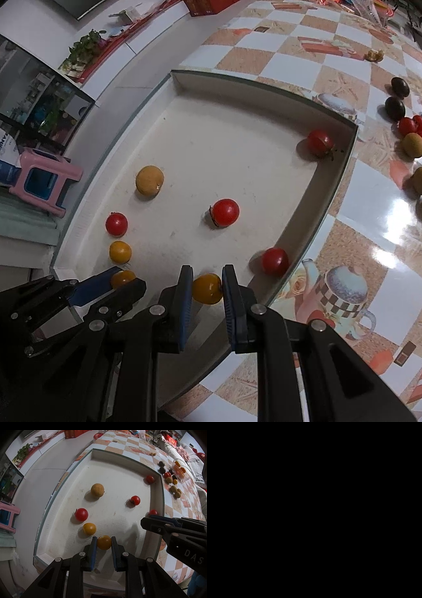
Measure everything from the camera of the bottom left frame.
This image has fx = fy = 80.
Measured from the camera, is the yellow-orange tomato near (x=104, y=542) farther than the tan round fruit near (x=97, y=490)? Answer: no
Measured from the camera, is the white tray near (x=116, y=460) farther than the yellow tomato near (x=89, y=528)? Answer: yes
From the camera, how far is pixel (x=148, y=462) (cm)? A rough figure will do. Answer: It's roughly 22 centimetres from the lens.
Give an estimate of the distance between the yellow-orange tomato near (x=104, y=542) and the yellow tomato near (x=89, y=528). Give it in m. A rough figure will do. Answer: It's about 0.03 metres.
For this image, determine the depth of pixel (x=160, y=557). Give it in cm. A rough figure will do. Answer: Close to 15 centimetres.
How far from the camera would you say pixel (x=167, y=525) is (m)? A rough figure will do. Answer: The camera is 0.07 metres from pixel (x=167, y=525).
